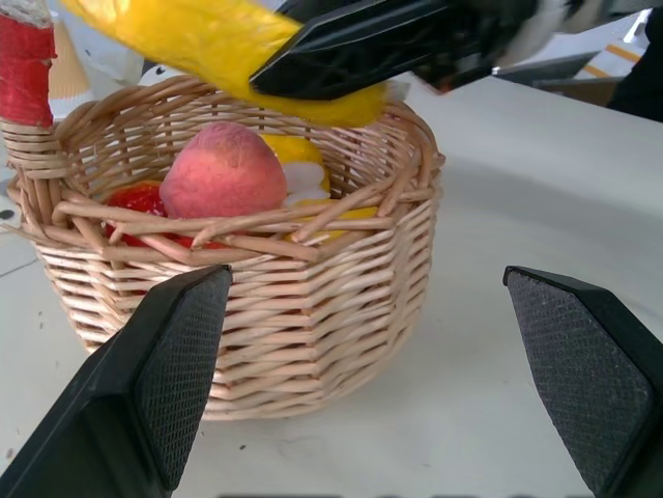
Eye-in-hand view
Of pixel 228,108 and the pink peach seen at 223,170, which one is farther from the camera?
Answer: pixel 228,108
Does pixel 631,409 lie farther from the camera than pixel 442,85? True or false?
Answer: false
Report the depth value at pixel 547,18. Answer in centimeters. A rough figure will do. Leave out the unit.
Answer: 14
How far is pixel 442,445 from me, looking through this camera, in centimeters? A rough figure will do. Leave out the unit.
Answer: 19
